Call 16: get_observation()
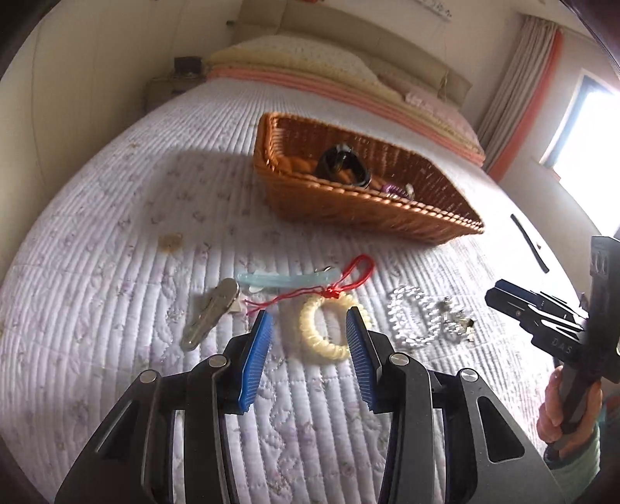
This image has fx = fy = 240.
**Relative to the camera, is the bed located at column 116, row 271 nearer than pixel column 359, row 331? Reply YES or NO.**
NO.

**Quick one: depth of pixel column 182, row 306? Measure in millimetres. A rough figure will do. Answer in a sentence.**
Pixel column 182, row 306 sits about 142 millimeters away.

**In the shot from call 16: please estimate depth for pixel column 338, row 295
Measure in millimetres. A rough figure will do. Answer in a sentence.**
The camera is 164 millimeters from pixel column 338, row 295.

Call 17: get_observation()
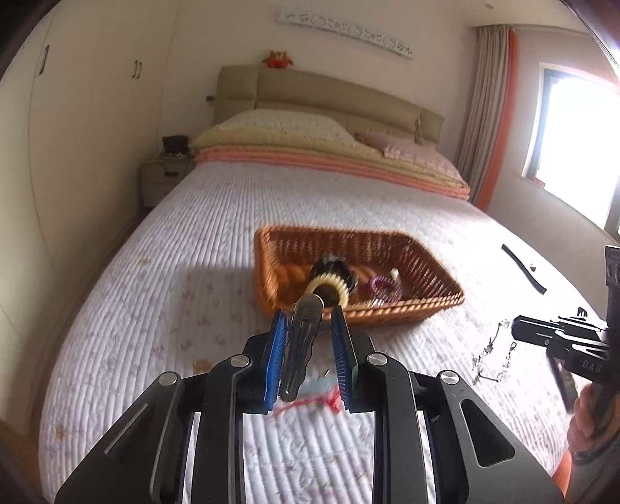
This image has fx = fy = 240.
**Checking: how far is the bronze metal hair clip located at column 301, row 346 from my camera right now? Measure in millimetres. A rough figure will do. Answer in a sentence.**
The bronze metal hair clip located at column 301, row 346 sits about 112 millimeters away.

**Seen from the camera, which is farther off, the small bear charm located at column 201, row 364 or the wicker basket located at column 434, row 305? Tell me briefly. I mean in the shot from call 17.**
The wicker basket, I'd say.

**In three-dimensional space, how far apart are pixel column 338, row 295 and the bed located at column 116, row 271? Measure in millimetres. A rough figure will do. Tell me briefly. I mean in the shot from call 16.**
Roughly 168 millimeters.

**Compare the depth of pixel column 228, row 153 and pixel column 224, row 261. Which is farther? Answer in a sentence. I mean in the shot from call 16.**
The farther one is pixel column 228, row 153.

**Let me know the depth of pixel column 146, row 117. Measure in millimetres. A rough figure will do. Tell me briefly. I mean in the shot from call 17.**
Roughly 1187 millimeters.

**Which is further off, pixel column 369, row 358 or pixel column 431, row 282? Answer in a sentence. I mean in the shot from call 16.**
Pixel column 431, row 282 is farther.

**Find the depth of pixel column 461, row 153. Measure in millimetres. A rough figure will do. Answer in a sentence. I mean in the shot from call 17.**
The camera is 1893 millimeters from pixel column 461, row 153.

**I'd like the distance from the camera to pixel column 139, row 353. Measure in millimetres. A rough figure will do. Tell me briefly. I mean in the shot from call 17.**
Roughly 197 millimeters from the viewpoint.

